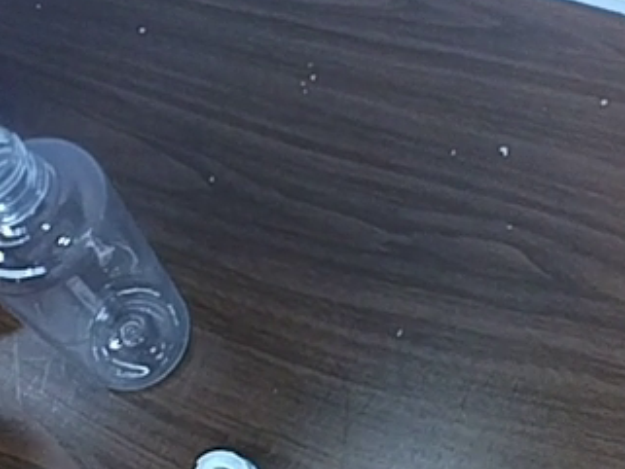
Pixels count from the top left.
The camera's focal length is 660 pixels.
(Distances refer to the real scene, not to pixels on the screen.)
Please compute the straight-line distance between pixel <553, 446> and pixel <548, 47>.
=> 28 cm.
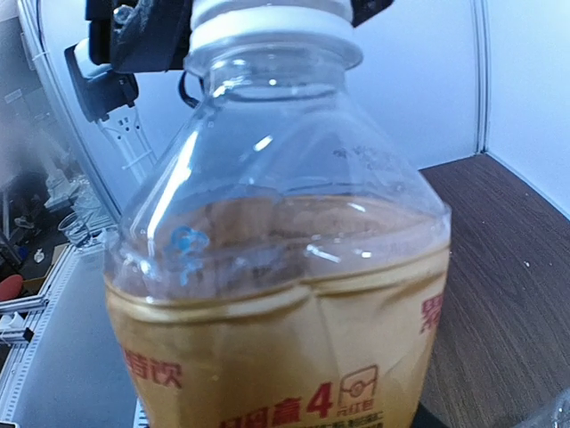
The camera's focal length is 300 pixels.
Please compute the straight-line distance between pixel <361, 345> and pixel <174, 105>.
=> 64 cm.
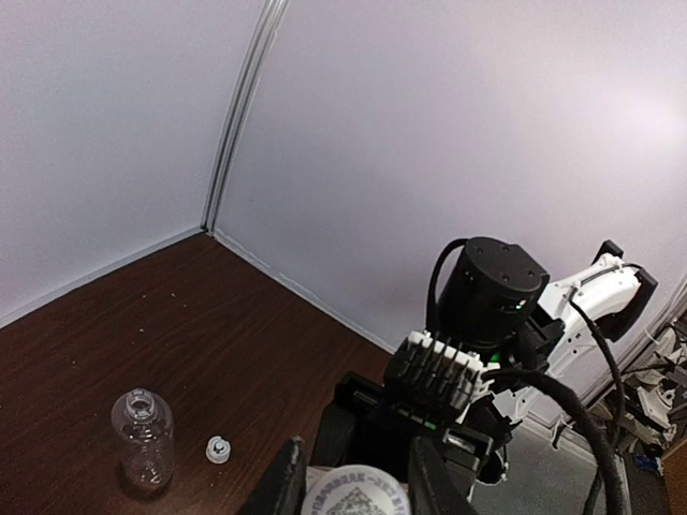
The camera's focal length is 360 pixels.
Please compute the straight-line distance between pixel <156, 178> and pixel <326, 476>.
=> 74 cm.
